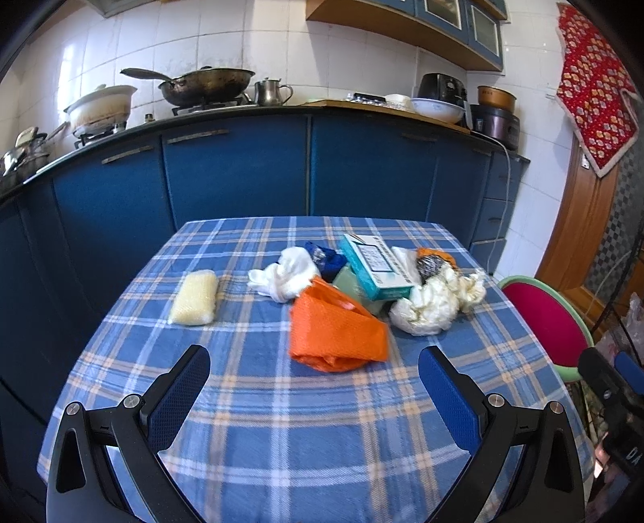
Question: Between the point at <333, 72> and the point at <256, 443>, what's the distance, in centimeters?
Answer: roughly 131.1 cm

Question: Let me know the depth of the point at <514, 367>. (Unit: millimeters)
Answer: The point at <514, 367> sits about 189 mm away.

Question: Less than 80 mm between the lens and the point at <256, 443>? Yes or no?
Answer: No

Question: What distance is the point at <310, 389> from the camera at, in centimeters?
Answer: Estimated at 19.3 cm.

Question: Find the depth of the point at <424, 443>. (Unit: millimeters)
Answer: Looks like 145 mm.

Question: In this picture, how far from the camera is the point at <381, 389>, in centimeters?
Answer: About 19.0 cm from the camera.

